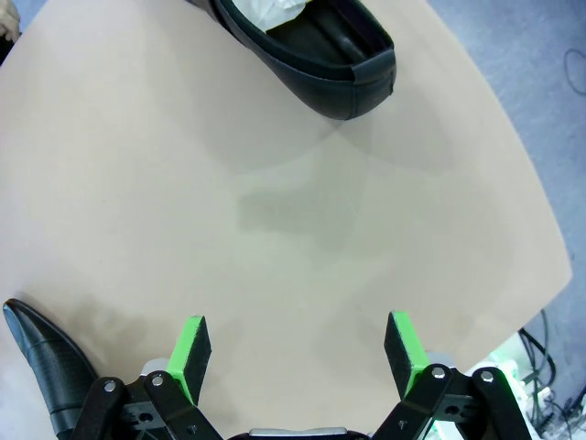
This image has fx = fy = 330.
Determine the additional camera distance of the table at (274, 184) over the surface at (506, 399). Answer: about 18.9 centimetres
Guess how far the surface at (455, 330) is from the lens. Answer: about 29.2 centimetres
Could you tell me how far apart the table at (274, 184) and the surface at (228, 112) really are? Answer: about 6.8 centimetres
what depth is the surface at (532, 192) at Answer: about 25.5 centimetres
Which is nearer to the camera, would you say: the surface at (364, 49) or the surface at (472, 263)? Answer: the surface at (364, 49)
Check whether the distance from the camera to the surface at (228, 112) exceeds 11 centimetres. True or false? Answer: true
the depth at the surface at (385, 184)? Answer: about 25.8 centimetres
